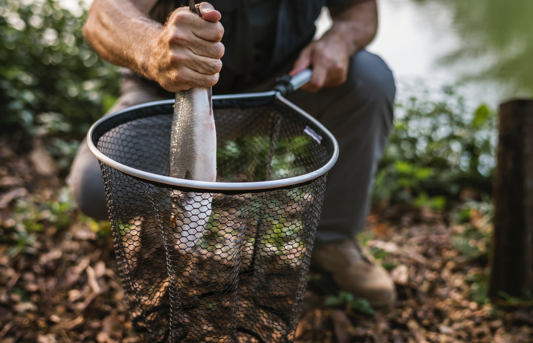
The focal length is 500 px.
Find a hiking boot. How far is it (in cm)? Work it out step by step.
Position in the image: (356, 273)
Endpoints: (318, 247), (394, 300)
Size in pixels = √((394 - 318)² + (300 - 247)²) = 93 px
True size ≈ 18.4 cm
Distance = focal length · true size / size in pixels = 500 · 18.4 / 93 = 98.9 cm
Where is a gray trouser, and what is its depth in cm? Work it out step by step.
Position in the image: (327, 106)
Endpoints: (71, 172), (388, 132)
Size in pixels = √((388 - 71)² + (172 - 132)²) = 320 px
True size ≈ 61.4 cm
Distance = focal length · true size / size in pixels = 500 · 61.4 / 320 = 95.9 cm
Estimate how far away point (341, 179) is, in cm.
97.0
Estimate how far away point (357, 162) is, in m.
0.97
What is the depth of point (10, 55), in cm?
145.1
